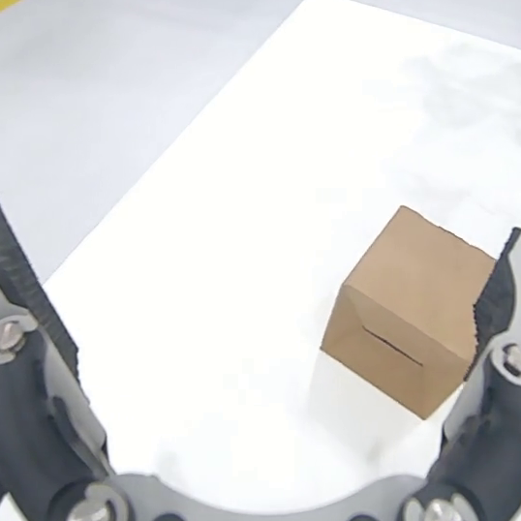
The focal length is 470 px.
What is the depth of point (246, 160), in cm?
44.2
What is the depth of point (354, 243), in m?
0.384
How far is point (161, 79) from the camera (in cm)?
159.4
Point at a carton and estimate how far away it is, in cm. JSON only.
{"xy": [413, 320], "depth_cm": 24.3}
